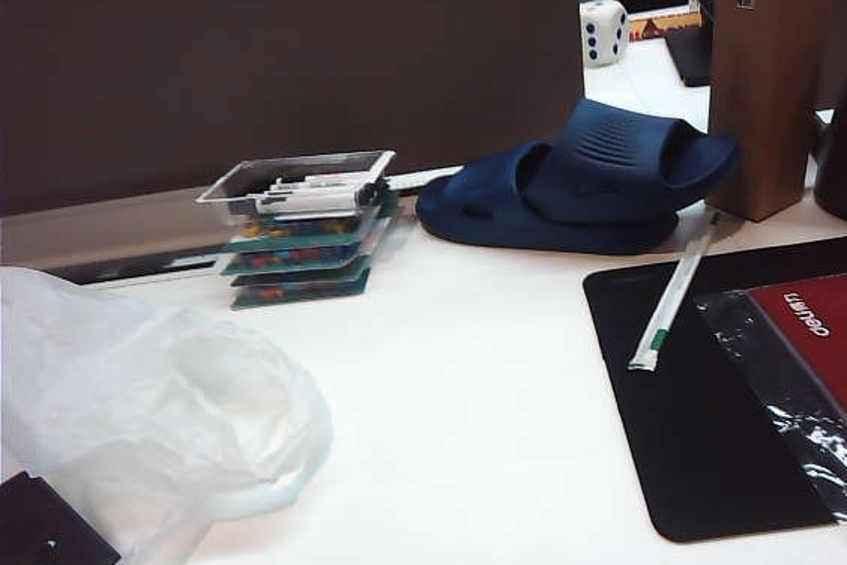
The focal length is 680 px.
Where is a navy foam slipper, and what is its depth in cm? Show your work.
Position in the image: (602, 193)
Endpoints: (572, 250), (583, 100)
Span in pixels = sqrt((583 - 572)**2 + (250 - 100)**2) = 150 px
Physical span ~ 13.2 cm
Depth = focal length * physical span / span in pixels = 680 * 13.2 / 150 = 59.8 cm
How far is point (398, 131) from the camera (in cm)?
77.5
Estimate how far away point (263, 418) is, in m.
0.51
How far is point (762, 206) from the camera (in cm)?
63.4
